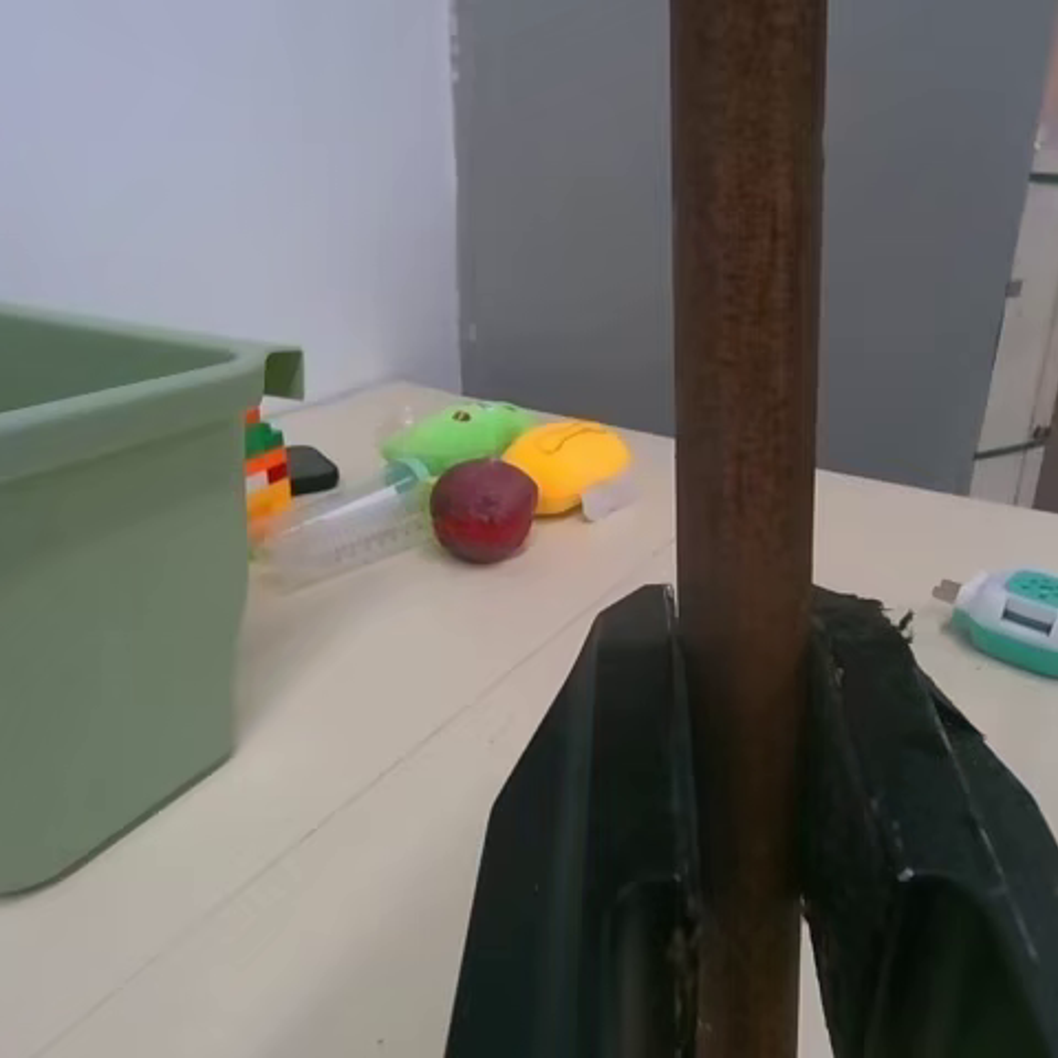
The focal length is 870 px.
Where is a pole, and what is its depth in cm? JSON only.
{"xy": [748, 56], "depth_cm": 6.4}
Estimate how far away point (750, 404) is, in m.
0.069
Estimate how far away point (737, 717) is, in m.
0.075
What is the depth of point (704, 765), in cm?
7.8
